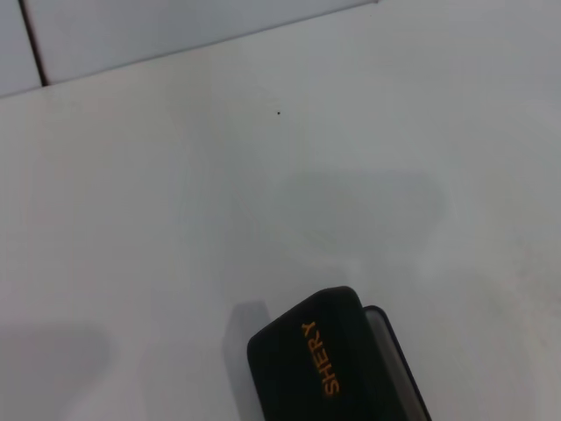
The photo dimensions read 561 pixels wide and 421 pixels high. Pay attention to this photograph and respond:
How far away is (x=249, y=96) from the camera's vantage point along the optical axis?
35.7cm

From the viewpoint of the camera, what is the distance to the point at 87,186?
30.5cm

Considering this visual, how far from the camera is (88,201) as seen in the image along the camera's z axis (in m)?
0.301

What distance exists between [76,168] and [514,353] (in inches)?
10.63

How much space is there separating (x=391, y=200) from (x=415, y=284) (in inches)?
2.22

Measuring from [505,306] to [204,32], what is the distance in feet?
0.852

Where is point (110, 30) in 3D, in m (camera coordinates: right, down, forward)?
(-0.102, -0.113, 0.333)

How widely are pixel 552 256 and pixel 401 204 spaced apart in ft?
0.333

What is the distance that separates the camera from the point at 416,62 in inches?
15.78

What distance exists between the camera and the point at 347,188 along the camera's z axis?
337mm

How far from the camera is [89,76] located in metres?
0.341

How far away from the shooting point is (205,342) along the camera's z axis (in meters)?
0.276

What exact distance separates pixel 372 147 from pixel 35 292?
0.724 feet

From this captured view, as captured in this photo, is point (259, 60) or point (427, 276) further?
point (259, 60)

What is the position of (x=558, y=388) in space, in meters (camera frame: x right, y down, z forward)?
(0.158, 0.098, 0.300)

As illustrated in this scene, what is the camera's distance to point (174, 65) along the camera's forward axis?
0.357 metres

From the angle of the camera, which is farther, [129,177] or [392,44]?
[392,44]

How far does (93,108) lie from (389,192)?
0.629 ft

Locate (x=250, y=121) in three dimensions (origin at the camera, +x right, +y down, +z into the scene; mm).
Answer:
(-16, -60, 347)

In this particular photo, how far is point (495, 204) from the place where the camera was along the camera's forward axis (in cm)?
35.4
